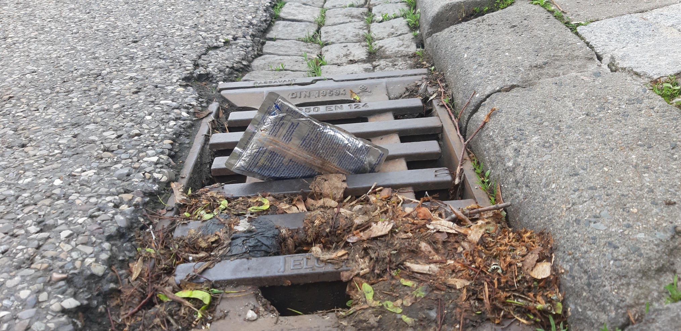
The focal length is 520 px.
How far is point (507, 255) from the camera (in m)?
0.53
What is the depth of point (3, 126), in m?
0.77
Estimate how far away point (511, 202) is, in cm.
59.0
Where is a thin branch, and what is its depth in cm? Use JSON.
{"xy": [488, 208], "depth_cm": 58.5}
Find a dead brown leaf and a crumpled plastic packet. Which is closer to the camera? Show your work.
Dead brown leaf: at (447, 227), depth ~ 56.9 cm
Crumpled plastic packet: at (299, 146), depth ~ 64.4 cm
Comparison: 56.9 < 64.4
Answer: dead brown leaf
